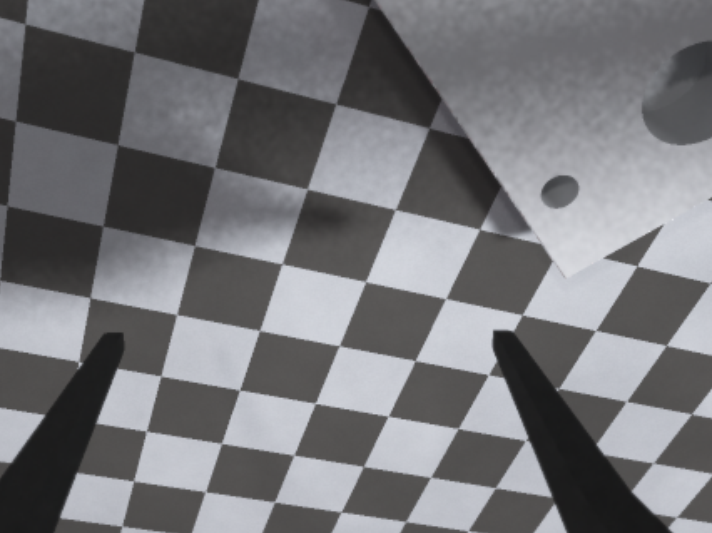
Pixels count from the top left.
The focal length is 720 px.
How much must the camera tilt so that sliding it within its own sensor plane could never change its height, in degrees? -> roughly 36°
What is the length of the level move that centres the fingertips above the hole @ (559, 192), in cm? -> roughly 7.5 centimeters
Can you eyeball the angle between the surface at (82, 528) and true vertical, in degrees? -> roughly 90°
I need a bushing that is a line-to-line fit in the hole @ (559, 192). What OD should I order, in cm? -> roughly 1.1 centimeters
